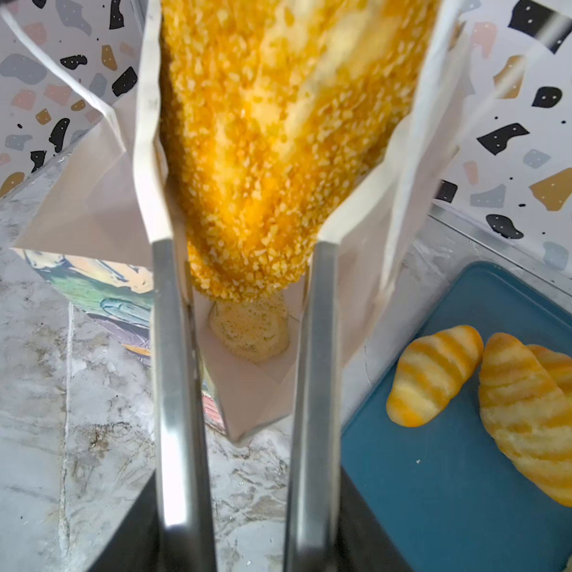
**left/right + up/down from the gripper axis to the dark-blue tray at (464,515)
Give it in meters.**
Right by 0.203 m and down by 0.228 m

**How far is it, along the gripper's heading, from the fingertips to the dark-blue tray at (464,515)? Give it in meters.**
0.112 m

